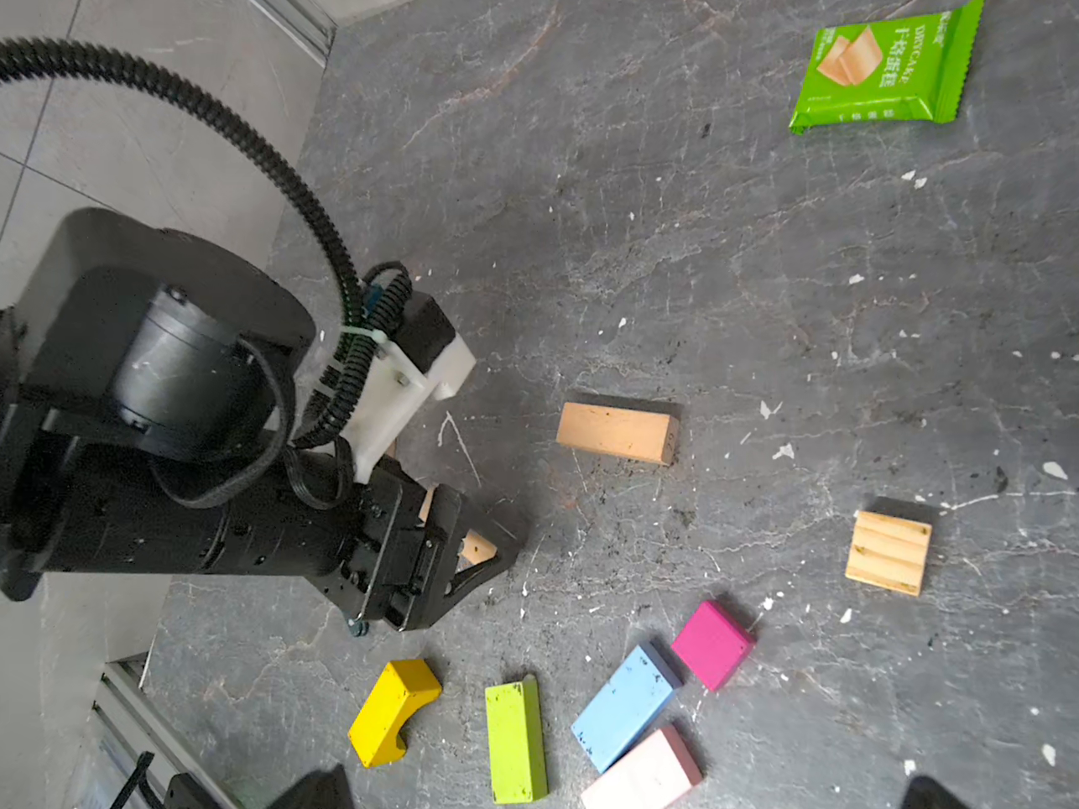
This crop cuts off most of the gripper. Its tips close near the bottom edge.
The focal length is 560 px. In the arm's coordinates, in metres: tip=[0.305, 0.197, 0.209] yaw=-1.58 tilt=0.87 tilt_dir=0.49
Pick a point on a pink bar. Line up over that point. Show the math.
Pink bar: pixel (652, 775)
Where the gripper would land: (825, 697)
Error right in the image: about -0.084 m
Error up in the image: about -0.037 m
Image right, in the arm's axes = (cos(yaw), sin(yaw)) = (cos(-1.58), sin(-1.58)) = (-0.009, -1.000)
Image up, in the arm's axes = (-sin(yaw), cos(yaw)) = (1.000, -0.009)
Move = error right * image right + error up * image up = -0.084 * (-0.009, -1.000) + (-0.037) * (1.000, -0.009) = (-0.036, 0.084) m
Goal = tip + move = (0.305, 0.197) + (-0.036, 0.084) = (0.269, 0.281) m
Distance to move = sqrt((-0.036)^2 + 0.084^2) = 0.091 m
Lined up before moving (within 0.02 m)? 0.091 >= 0.02, so no
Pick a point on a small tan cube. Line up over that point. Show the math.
Small tan cube: pixel (887, 541)
Where the gripper would land: (825, 697)
Error right in the image: about 0.035 m
Error up in the image: about 0.062 m
Image right, in the arm's axes = (cos(yaw), sin(yaw)) = (cos(-1.58), sin(-1.58)) = (-0.009, -1.000)
Image up, in the arm's axes = (-sin(yaw), cos(yaw)) = (1.000, -0.009)
Move = error right * image right + error up * image up = 0.035 * (-0.009, -1.000) + 0.062 * (1.000, -0.009) = (0.062, -0.036) m
Goal = tip + move = (0.305, 0.197) + (0.062, -0.036) = (0.367, 0.161) m
Distance to move = sqrt(0.062^2 + (-0.036)^2) = 0.072 m
Lined up before moving (within 0.02 m)? 0.072 >= 0.02, so no
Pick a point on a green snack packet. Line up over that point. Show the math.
Green snack packet: pixel (887, 69)
Where the gripper would land: (825, 697)
Error right in the image: about 0.062 m
Error up in the image: about 0.284 m
Image right, in the arm's axes = (cos(yaw), sin(yaw)) = (cos(-1.58), sin(-1.58)) = (-0.009, -1.000)
Image up, in the arm's axes = (-sin(yaw), cos(yaw)) = (1.000, -0.009)
Move = error right * image right + error up * image up = 0.062 * (-0.009, -1.000) + 0.284 * (1.000, -0.009) = (0.283, -0.065) m
Goal = tip + move = (0.305, 0.197) + (0.283, -0.065) = (0.588, 0.132) m
Distance to move = sqrt(0.283^2 + (-0.065)^2) = 0.290 m
Lined up before moving (within 0.02 m)? 0.290 >= 0.02, so no
